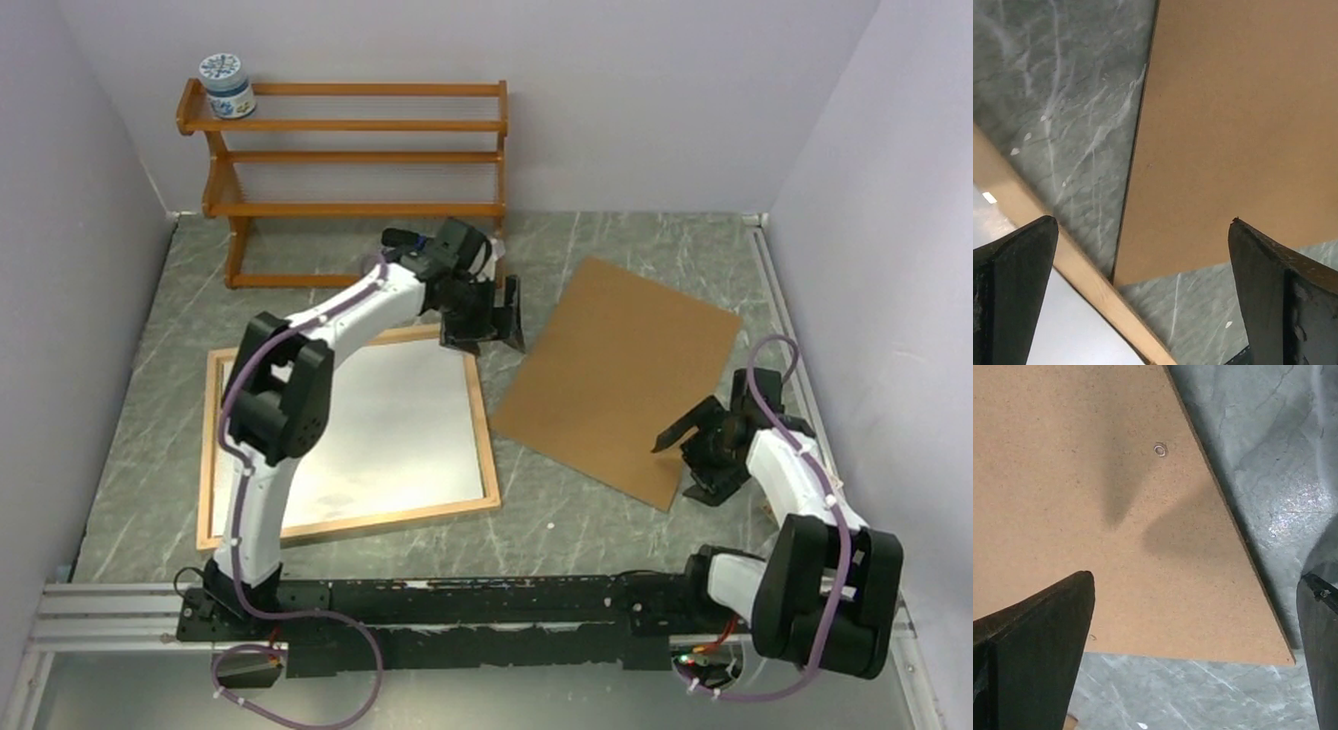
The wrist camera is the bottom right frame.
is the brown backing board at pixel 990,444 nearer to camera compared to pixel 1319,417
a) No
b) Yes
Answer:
a
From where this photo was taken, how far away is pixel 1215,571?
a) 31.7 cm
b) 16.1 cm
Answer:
b
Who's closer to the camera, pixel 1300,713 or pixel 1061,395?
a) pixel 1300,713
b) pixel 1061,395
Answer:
b
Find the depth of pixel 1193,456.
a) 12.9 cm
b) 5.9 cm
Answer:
a
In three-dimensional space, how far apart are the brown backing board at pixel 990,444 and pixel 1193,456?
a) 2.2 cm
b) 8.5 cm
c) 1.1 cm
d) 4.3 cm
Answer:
b
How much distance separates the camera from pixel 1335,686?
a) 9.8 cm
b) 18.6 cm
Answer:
a
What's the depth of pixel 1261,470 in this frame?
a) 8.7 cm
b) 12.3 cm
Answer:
b
